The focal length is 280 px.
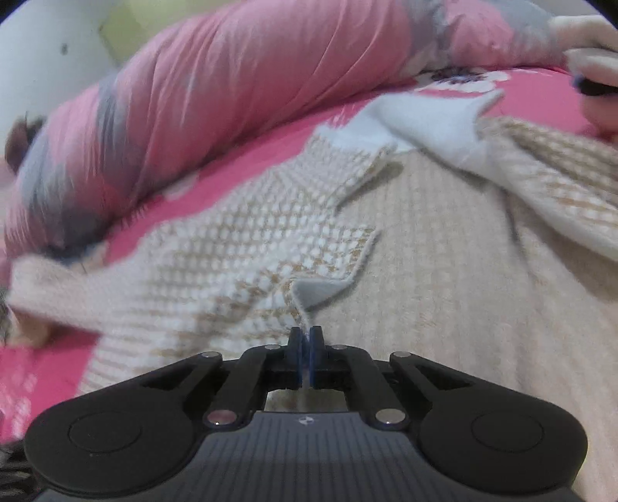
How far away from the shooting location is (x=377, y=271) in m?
0.18

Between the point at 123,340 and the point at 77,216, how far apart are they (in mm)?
485

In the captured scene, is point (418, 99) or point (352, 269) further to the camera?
point (418, 99)

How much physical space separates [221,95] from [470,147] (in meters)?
0.42

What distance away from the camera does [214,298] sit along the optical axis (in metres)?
0.21

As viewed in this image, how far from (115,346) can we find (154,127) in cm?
41.5

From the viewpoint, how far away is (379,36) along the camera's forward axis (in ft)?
1.29

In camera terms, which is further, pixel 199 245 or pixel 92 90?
pixel 92 90

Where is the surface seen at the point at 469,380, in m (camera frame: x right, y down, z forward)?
(0.047, 0.034, 0.070)

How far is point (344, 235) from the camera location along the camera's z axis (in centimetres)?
21.6

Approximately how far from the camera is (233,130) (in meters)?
0.50

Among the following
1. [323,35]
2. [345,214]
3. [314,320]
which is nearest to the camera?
[314,320]

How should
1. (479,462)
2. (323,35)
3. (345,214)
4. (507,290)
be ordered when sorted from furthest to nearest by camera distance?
(323,35), (345,214), (507,290), (479,462)

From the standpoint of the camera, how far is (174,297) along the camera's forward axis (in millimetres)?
239

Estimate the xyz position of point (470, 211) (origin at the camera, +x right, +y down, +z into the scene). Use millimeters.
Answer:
(117, -38, 183)

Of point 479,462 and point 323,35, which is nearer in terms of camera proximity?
point 479,462

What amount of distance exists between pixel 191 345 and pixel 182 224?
0.490 feet

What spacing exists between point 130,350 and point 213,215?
0.516ft

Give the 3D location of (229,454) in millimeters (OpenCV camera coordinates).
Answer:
(-16, 39, 48)

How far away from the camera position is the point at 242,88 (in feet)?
1.42

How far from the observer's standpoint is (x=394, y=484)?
0.133 ft

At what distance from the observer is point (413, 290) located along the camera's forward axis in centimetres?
15.9

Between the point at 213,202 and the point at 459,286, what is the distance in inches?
14.30
